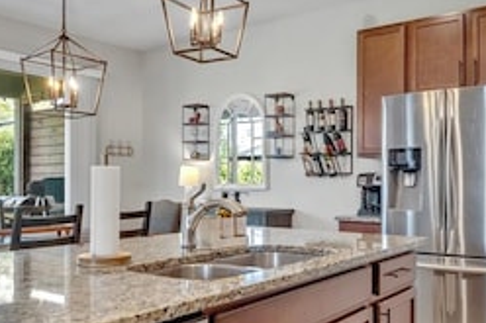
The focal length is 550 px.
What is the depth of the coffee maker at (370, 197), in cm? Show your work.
Endpoints: (368, 171), (369, 216)
Physical size ≈ 38.7 cm
Apparent size = sqrt((369 - 368)^2 + (216 - 171)^2) = 45 px
Distance = focal length * physical size / apparent size = 550 * 38.7 / 45 = 473.0 cm
